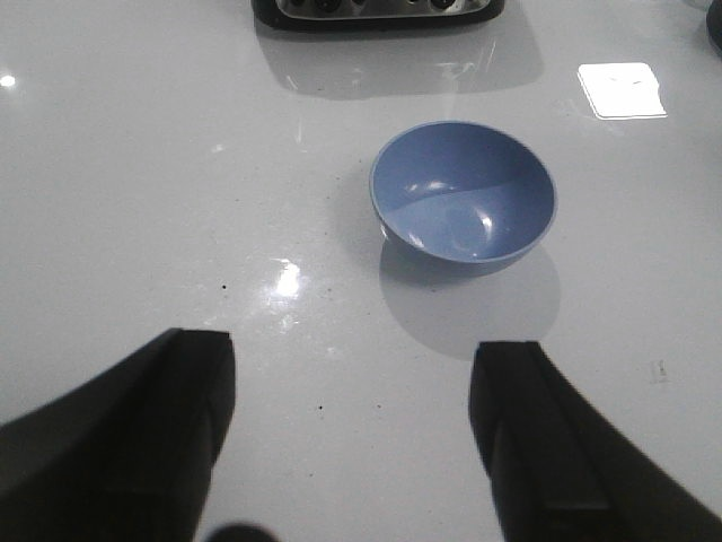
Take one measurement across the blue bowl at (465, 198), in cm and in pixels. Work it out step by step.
Physical size ≈ 13.3 cm
Edge pixels: (371, 170), (552, 220)
Apparent size = √((552 − 371)² + (220 − 170)²) = 188 px
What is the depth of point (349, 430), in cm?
35.0
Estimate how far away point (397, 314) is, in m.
0.40
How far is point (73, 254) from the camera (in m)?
0.42
